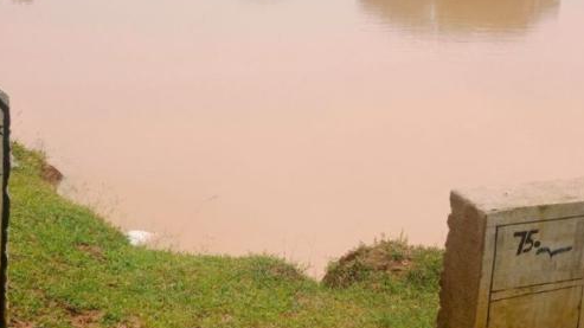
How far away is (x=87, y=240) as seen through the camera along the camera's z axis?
5.04 meters

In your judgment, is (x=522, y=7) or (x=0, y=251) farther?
(x=522, y=7)

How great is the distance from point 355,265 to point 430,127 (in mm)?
4994

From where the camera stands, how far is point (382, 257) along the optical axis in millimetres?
5272

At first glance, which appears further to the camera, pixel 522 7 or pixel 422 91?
pixel 522 7

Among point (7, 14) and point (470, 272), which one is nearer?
point (470, 272)

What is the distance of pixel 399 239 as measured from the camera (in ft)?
19.6

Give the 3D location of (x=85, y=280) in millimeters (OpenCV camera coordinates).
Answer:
(-1126, 635, 4328)

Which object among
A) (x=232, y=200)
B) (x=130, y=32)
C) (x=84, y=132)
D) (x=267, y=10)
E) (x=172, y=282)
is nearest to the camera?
(x=172, y=282)

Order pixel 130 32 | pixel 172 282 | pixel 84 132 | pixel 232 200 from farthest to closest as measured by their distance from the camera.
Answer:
1. pixel 130 32
2. pixel 84 132
3. pixel 232 200
4. pixel 172 282

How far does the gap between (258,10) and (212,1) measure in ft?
6.06

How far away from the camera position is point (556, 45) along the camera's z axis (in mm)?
14938

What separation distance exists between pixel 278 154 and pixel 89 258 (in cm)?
425

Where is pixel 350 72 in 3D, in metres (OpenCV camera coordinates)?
(0.89, -1.41, 12.62)

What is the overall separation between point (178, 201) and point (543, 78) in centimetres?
719

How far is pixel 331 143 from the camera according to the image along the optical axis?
918 centimetres

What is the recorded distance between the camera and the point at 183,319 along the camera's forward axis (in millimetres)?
4072

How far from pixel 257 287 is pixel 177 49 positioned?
9.93 meters

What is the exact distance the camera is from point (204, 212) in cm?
712

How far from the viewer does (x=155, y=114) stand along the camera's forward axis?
10072 millimetres

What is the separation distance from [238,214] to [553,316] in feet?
13.6

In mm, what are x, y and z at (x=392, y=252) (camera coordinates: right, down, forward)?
(645, 575, 5307)

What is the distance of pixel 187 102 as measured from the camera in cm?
1068
